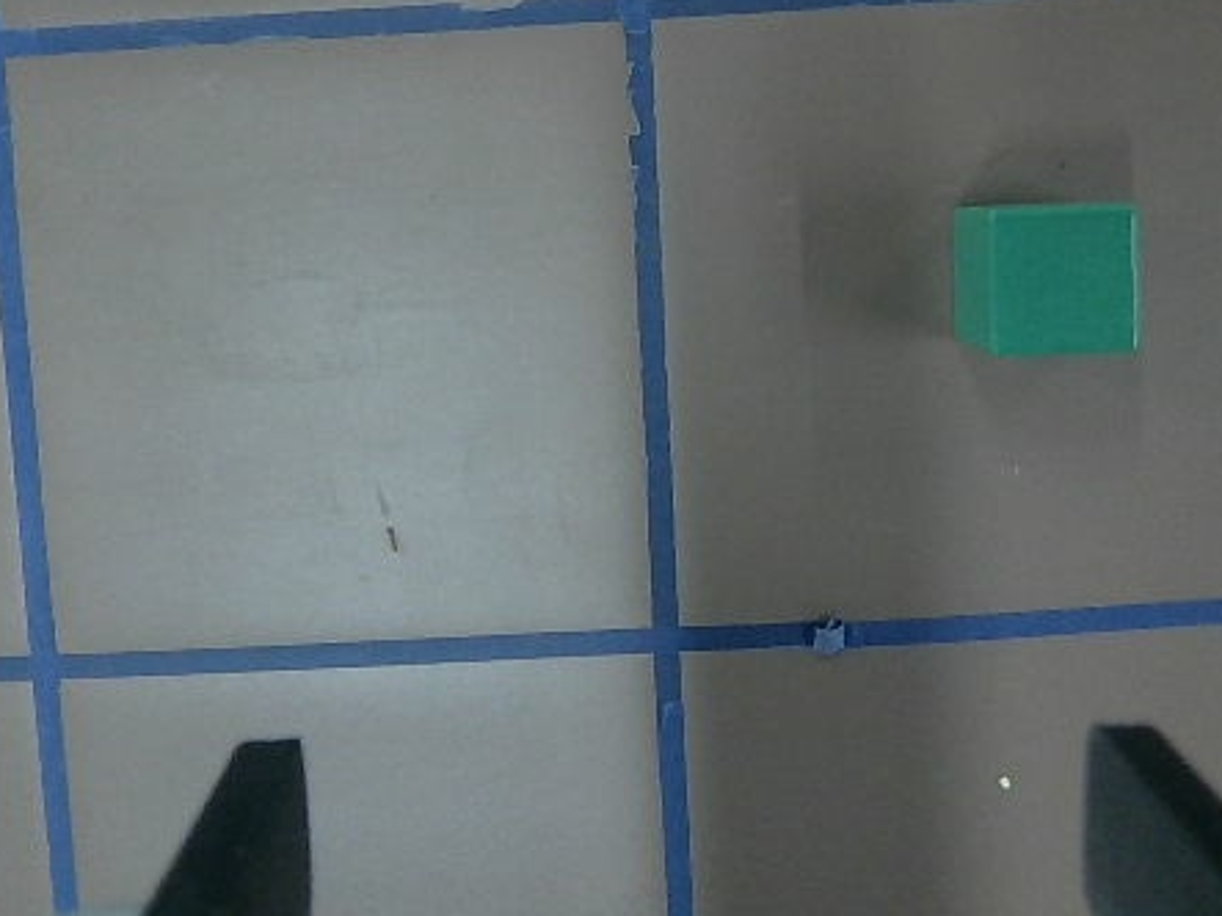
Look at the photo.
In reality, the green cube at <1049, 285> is 2.4 in wide.
